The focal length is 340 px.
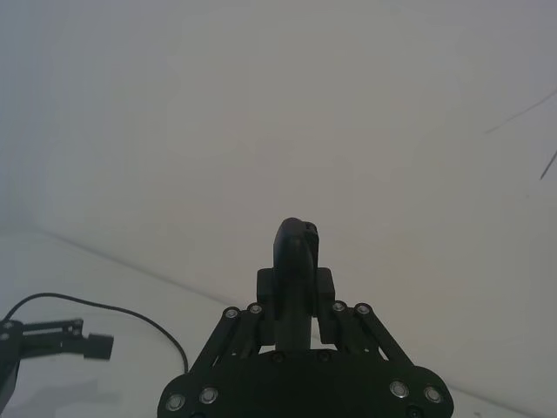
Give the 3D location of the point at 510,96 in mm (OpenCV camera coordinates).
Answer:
(259, -127, 381)

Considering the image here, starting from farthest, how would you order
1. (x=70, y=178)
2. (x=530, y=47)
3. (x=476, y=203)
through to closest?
1. (x=70, y=178)
2. (x=476, y=203)
3. (x=530, y=47)

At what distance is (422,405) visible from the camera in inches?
3.73

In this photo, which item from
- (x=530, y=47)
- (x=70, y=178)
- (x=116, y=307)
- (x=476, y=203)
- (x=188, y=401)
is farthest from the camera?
(x=70, y=178)

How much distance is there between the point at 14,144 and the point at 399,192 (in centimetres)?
71.7

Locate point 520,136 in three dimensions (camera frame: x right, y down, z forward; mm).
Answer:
(277, -84, 389)

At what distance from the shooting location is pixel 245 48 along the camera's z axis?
1.518ft

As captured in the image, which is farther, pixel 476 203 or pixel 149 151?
pixel 149 151

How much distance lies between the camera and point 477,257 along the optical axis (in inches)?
17.51

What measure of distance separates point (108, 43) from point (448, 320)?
0.658 metres

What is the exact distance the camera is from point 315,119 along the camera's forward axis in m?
0.459

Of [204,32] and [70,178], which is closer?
[204,32]

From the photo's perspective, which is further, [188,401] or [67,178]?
[67,178]

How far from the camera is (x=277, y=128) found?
0.480 metres

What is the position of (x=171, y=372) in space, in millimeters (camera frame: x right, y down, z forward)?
(-136, 203, 422)

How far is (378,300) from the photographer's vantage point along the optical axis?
1.661 ft

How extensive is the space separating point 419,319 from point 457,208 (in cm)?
17.3

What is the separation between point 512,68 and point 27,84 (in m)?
0.751

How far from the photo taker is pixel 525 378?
18.37 inches

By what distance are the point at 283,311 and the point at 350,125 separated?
343 millimetres

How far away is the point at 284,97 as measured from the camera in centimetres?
46.4

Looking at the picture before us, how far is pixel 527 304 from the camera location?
44.2 cm

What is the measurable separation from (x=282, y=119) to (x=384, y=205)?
0.599ft
